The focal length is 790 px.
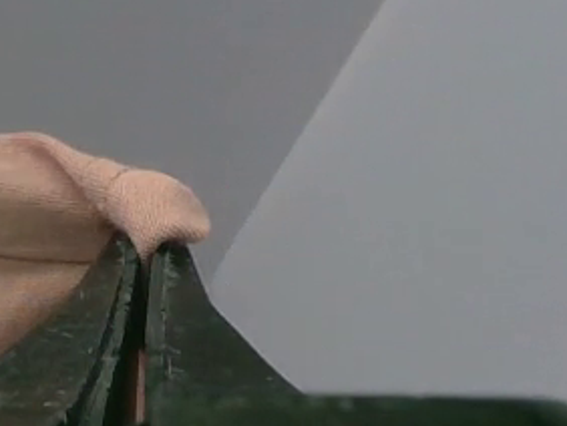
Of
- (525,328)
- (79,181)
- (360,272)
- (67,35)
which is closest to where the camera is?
(79,181)

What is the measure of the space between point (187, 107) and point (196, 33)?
8.5 centimetres

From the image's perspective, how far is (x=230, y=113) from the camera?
2.493ft

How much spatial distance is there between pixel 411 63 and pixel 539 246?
217mm

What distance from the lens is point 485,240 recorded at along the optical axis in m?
0.500

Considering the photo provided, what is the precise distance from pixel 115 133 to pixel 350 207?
0.251 metres

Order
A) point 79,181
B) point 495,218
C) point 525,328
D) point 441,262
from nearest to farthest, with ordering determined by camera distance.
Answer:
point 79,181 → point 525,328 → point 495,218 → point 441,262

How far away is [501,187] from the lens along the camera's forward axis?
49.6cm

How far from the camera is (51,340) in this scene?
9.1cm

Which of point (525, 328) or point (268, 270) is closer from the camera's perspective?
point (525, 328)

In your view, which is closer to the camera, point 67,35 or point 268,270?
point 67,35

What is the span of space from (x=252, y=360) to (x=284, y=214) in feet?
2.244

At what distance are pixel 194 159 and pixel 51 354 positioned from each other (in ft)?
2.347

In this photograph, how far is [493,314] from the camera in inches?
18.81

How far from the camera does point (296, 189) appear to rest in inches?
29.92

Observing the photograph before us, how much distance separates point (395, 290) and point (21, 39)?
1.251ft

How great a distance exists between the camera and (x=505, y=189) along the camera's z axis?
1.614 ft

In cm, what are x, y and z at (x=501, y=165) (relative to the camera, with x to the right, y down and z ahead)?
(13.1, -3.0, 50.1)

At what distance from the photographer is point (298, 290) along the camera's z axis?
0.704 metres

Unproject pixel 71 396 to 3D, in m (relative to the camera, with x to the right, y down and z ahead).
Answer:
(-0.020, 0.017, 0.074)

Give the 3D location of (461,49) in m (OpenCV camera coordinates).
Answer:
(0.123, -0.115, 0.566)

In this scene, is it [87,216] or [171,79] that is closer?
[87,216]

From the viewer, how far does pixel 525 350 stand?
0.449 m
